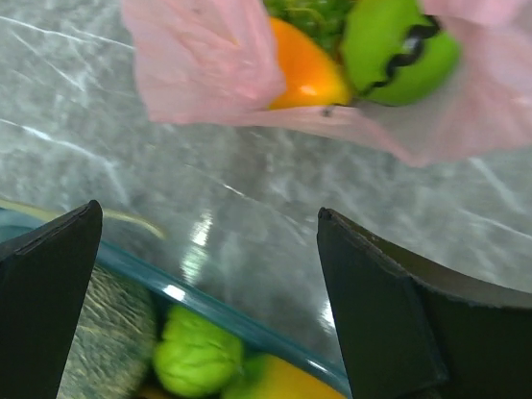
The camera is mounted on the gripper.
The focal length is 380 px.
Prompt: Should the netted grey-green fruit located at (109, 341) go left or right if it is to be horizontally centred in this photo?
Response: Right

Prompt: In the frame, are the gripper jaws left or right of the small green fruit located at (196, 356)?
Response: Right

